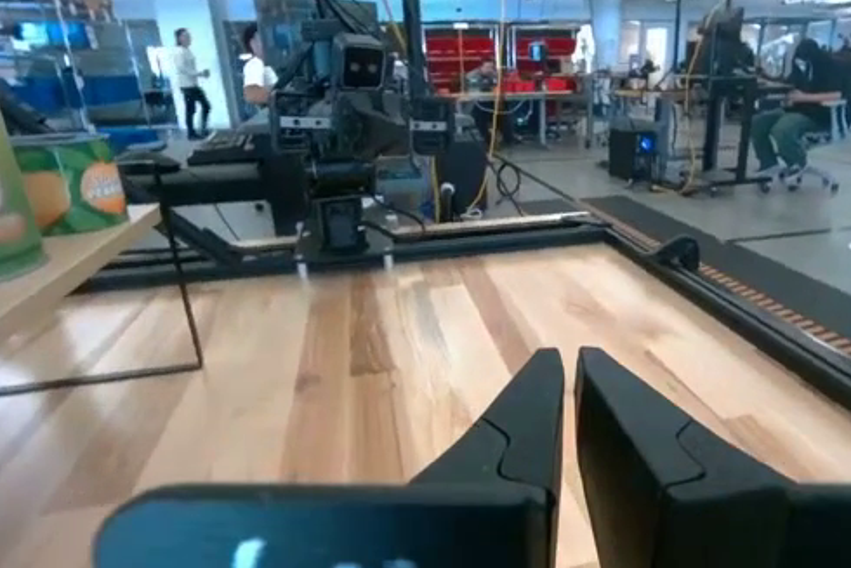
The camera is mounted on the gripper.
How far forward until the jaws are level with the can at (68, 169)? In mm, please. Leave out the unit. -> 263
How far to the left or right of where the gripper is pointing is the can at (68, 169)? In mm, please. Leave out the unit. Positive means right. -> -295
